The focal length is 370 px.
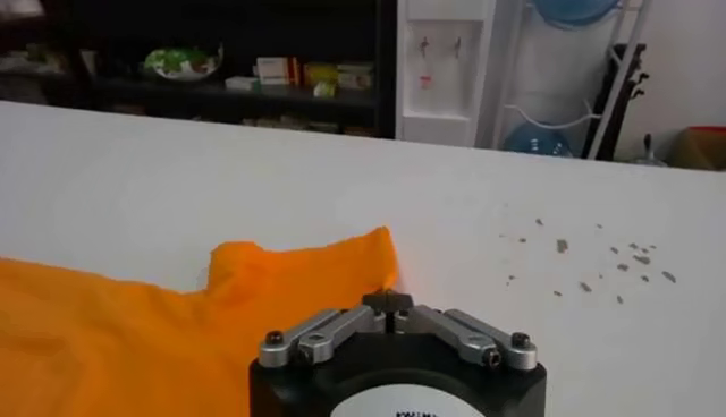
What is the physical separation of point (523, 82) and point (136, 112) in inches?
78.47

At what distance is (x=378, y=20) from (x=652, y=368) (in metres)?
1.30

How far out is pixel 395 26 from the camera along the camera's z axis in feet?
4.16

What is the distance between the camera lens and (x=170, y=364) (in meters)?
0.21

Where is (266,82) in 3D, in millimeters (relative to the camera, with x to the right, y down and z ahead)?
(-455, -573, 1661)

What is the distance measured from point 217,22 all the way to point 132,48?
526mm

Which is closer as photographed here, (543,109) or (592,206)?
(592,206)

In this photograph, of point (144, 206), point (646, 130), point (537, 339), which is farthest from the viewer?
point (646, 130)

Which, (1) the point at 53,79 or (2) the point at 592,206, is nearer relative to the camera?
(2) the point at 592,206

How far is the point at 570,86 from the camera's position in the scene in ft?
4.83

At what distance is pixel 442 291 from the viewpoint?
0.831 ft

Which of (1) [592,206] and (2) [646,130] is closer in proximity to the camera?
(1) [592,206]

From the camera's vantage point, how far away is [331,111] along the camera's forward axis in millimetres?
1728

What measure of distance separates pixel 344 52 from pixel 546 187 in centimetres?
143.6

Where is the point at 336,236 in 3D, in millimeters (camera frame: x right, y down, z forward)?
(-25, 21, 304)

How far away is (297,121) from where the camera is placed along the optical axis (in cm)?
182.9

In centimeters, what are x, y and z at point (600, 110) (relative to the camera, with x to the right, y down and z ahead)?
(90.1, -38.4, 142.3)

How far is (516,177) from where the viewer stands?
1.204 feet

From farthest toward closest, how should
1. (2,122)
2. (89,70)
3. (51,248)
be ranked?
(89,70)
(2,122)
(51,248)

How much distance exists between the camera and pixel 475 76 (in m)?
1.24

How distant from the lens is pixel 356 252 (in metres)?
0.28

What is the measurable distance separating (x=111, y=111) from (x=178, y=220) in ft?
6.67

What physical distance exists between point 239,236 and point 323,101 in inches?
49.83
